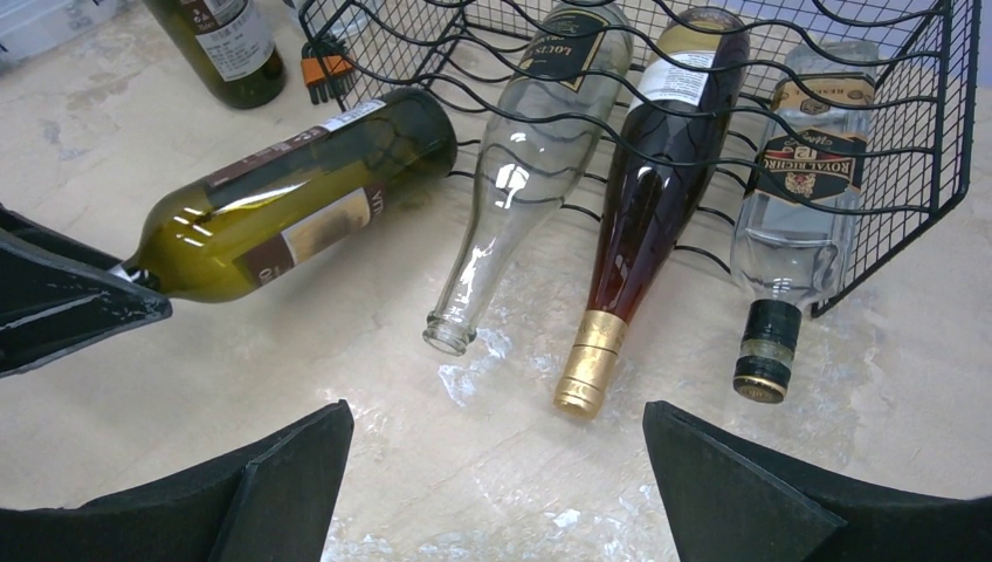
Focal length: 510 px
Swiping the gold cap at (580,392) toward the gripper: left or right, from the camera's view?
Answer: left
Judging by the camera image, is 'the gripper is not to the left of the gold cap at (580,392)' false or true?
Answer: false
